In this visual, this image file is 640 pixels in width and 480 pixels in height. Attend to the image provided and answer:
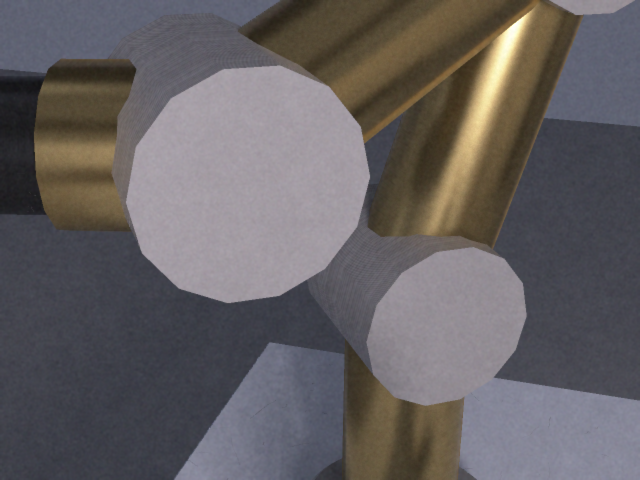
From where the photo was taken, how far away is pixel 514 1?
494mm

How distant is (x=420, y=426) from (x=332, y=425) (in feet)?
0.732

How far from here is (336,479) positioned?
70.1cm

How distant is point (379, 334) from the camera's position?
21.72 inches

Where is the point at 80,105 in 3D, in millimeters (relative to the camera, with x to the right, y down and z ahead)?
(-99, -56, 413)

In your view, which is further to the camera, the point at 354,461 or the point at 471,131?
the point at 354,461

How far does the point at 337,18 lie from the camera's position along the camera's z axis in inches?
17.28

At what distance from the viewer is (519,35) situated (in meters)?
0.530

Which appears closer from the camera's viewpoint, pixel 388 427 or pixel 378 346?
pixel 378 346

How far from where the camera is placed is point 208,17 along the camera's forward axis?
46.5 cm

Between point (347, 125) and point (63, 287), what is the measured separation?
2864 millimetres

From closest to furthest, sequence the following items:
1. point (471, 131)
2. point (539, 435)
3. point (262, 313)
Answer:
point (471, 131) → point (539, 435) → point (262, 313)

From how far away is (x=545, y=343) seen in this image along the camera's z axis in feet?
9.326

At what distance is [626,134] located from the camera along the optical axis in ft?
15.271

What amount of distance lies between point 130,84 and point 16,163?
5.9 cm

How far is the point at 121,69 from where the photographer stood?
42.4cm

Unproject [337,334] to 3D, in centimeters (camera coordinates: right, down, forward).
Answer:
(5.0, 27.2, 287.9)

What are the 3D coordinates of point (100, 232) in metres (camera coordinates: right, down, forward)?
(-0.778, -0.027, 3.541)

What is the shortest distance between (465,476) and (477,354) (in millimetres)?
160

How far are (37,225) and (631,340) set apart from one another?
2.073 meters

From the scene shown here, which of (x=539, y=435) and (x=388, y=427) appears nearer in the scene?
(x=388, y=427)

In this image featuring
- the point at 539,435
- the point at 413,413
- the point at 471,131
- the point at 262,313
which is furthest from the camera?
the point at 262,313

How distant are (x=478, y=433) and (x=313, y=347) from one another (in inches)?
78.95
